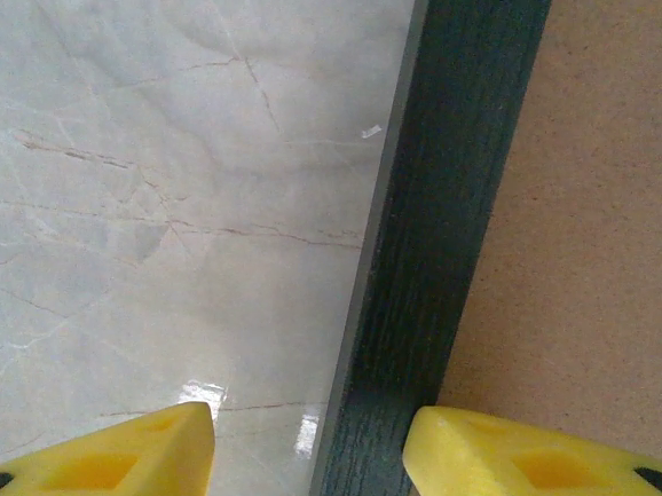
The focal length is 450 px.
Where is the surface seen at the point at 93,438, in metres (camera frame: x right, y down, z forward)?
(-0.039, 0.031, 0.072)

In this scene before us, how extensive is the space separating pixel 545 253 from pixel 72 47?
0.114 meters

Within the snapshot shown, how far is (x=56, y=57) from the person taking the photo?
96mm

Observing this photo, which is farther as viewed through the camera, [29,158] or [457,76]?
[29,158]

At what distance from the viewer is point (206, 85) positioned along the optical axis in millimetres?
96

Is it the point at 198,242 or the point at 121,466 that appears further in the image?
the point at 198,242

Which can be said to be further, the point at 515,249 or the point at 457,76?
the point at 515,249

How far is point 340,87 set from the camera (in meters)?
0.096

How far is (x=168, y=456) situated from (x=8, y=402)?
82 mm

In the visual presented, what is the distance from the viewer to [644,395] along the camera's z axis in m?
0.112

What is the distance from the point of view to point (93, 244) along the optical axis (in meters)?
0.106

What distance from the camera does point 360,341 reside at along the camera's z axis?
0.286 feet

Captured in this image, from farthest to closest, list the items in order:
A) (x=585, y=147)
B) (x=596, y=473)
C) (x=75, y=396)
(x=75, y=396) > (x=585, y=147) > (x=596, y=473)

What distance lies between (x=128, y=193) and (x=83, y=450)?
57 mm

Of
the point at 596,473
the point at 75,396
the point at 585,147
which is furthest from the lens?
the point at 75,396

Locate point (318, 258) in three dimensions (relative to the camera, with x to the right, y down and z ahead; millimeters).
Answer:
(-3, 2, 106)

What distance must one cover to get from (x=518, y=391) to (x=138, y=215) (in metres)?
0.102

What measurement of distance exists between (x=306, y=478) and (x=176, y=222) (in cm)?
7.7

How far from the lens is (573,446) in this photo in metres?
0.071

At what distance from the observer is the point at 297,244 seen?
4.13 inches

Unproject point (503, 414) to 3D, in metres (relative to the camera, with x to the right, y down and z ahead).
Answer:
(0.044, 0.042, 0.115)

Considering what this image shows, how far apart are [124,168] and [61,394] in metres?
0.065

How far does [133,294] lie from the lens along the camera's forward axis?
11.0cm
